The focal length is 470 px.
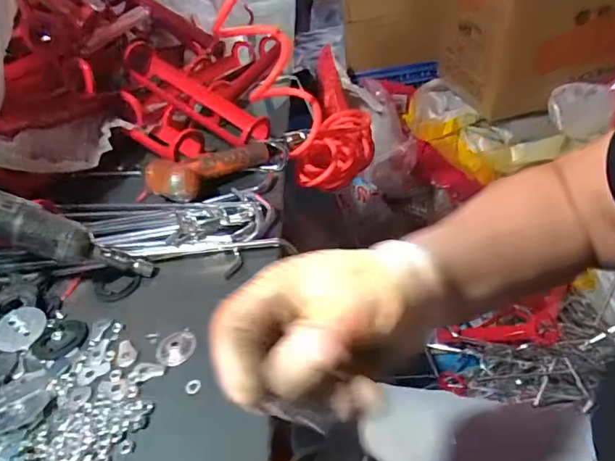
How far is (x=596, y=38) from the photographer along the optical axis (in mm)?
894

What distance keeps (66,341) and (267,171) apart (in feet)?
0.962

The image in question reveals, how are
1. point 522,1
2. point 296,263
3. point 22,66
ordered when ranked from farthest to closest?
point 522,1 > point 22,66 > point 296,263

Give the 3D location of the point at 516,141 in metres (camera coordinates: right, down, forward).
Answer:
(0.422, -0.178, 0.981)

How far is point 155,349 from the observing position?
392mm

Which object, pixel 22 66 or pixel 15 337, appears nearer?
pixel 15 337

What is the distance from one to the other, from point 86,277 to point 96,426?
0.637 ft

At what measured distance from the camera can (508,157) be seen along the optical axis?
37.63 inches

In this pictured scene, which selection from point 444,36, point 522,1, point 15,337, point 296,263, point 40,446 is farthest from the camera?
point 444,36

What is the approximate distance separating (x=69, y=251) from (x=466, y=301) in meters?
0.347

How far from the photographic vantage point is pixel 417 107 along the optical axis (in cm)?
109.2

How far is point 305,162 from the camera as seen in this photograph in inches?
26.04

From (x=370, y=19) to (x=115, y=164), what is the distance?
0.747 meters

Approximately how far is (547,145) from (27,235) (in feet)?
2.985

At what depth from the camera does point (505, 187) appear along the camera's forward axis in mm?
340

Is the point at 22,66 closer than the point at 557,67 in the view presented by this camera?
Yes

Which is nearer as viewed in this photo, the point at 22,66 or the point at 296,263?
the point at 296,263

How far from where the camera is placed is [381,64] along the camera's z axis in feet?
4.177

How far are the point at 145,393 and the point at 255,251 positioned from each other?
171mm

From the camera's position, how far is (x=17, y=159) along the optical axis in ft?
1.673

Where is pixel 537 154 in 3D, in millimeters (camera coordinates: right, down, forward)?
(449, -147, 950)

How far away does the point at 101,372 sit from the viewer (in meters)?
0.377

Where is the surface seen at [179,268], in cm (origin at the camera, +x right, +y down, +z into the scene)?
(-13.1, 3.9, 47.3)
